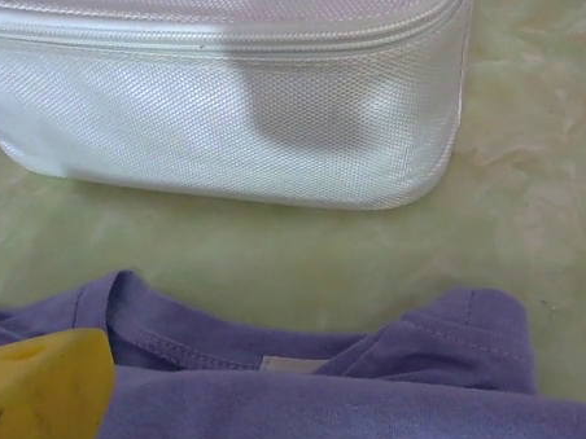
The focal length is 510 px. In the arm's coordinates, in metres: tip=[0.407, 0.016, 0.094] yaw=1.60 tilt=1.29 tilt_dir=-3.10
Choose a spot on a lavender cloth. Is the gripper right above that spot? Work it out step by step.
Lavender cloth: pixel (428, 395)
Going straight down, the gripper lands at: (369, 402)
Error right in the image: about 0.015 m
Error up in the image: about 0.002 m
Image right, in the arm's axes = (cos(yaw), sin(yaw)) = (cos(1.60), sin(1.60)) = (-0.029, 1.000)
Image up, in the arm's axes = (-sin(yaw), cos(yaw)) = (-1.000, -0.029)
Move = error right * image right + error up * image up = 0.015 * (-0.029, 1.000) + 0.002 * (-1.000, -0.029) = (-0.002, 0.015) m
Goal = tip + move = (0.407, 0.016) + (-0.002, 0.015) = (0.405, 0.031) m
Distance to move = sqrt((-0.002)^2 + 0.015^2) = 0.015 m
Lined up (within 0.02 m)? 0.015 < 0.02, so yes
